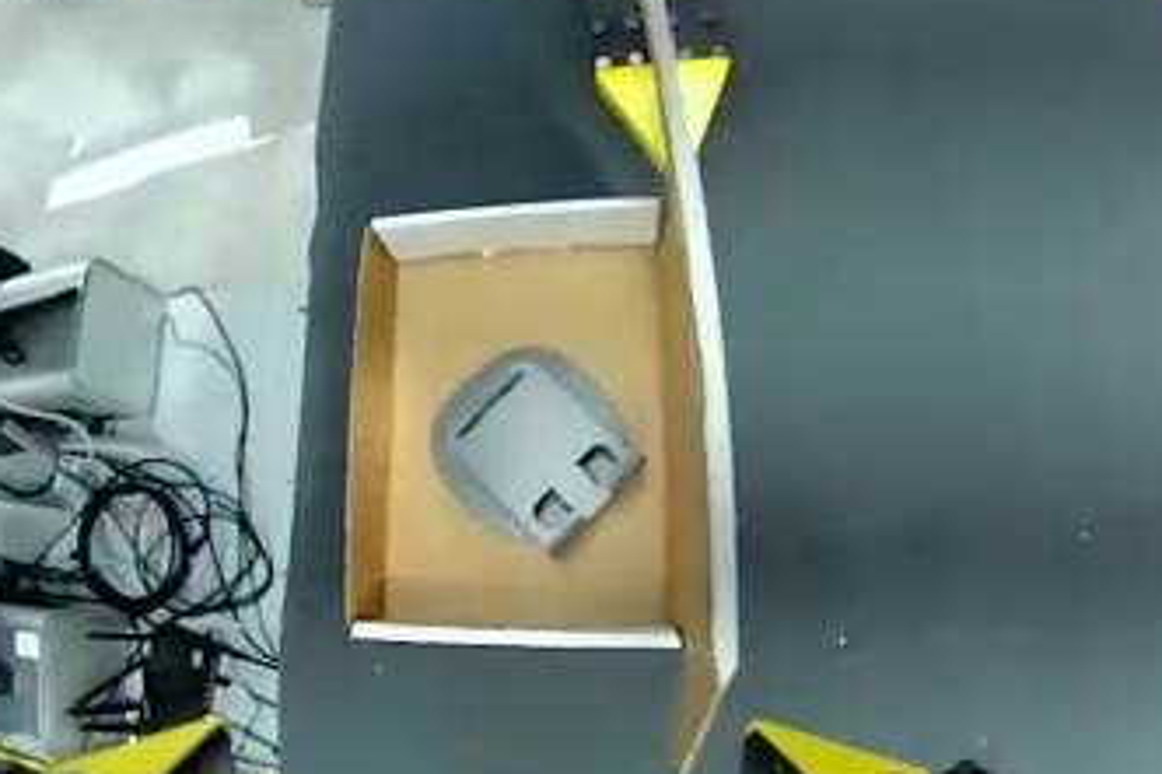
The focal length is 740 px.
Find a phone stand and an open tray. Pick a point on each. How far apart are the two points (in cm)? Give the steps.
Phone stand: pixel (540, 453), depth ≈ 33.2 cm
Open tray: pixel (362, 432), depth ≈ 34.4 cm
Offset across the image ≈ 8.4 cm
Depth offset = 34.4 - 33.2 = 1.2 cm
Total distance = √(offset across the image² + depth offset²) = √(8.4² + 1.2²) = 8.5 cm
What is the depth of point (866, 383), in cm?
32.6
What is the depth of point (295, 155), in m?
1.354
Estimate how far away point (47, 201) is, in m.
1.518
